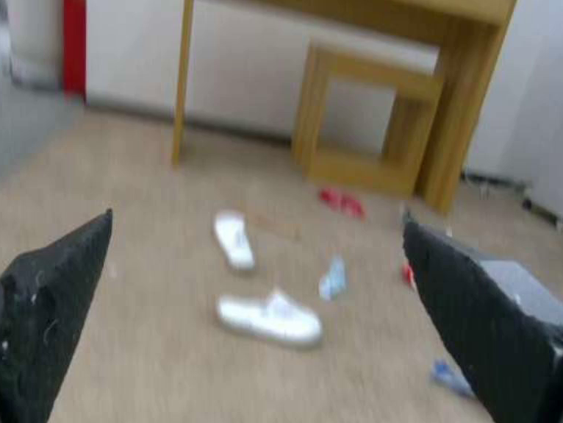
At full length, the slippers measures close to 10.5 inches.
